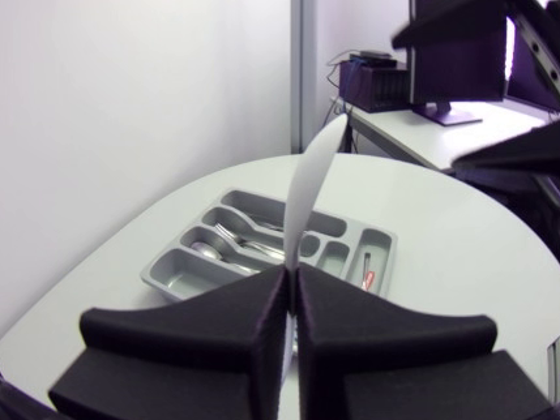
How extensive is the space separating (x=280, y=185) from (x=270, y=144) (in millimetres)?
476

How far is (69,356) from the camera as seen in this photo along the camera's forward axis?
0.35 meters

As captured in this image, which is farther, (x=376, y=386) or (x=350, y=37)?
(x=350, y=37)

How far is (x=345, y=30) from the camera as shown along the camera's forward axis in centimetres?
149.6

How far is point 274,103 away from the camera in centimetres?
109.9

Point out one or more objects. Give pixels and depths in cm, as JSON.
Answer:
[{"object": "organizer", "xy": [180, 265], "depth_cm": 49.4}]

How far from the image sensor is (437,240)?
536 millimetres

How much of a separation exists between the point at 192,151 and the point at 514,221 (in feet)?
2.85

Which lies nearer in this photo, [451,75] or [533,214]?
[533,214]

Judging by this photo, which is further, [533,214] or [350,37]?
[350,37]

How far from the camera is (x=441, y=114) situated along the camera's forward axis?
115.3cm

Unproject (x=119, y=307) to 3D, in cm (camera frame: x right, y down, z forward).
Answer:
(-27.9, 17.1, 44.1)

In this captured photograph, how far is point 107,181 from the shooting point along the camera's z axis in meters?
0.57

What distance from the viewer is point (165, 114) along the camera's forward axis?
0.66 meters

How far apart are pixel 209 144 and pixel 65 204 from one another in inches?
18.20

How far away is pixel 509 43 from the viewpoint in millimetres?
988

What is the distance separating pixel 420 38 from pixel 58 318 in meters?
0.63

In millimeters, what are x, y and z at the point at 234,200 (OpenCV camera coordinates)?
(-97, -20, 623)
